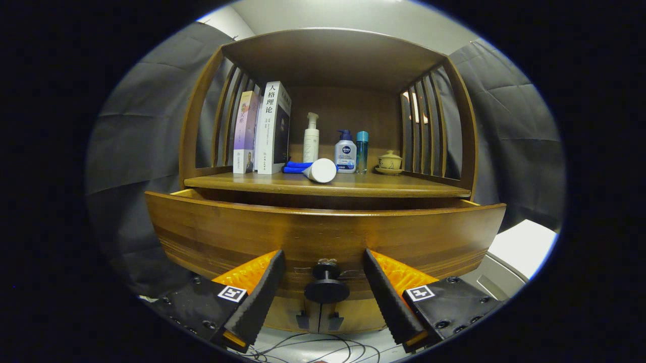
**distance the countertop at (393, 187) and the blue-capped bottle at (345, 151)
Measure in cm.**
24.1 cm.

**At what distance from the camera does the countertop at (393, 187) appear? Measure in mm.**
242 mm.

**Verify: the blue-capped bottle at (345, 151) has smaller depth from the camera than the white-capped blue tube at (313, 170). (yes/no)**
No.

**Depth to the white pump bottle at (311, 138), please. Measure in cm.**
44.9 cm.

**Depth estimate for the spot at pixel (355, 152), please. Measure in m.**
0.455 m.

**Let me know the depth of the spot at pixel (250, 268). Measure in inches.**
4.1 in.

